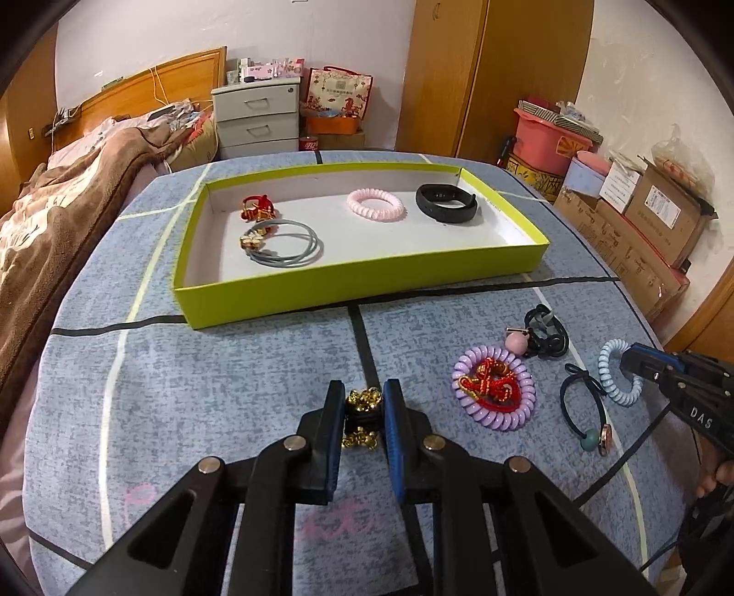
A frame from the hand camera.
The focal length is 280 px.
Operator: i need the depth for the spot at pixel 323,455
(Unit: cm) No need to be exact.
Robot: Approx. 8 cm.
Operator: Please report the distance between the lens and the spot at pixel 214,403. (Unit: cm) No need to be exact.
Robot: Approx. 12 cm.
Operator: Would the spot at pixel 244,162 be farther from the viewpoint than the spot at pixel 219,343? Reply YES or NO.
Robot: YES.
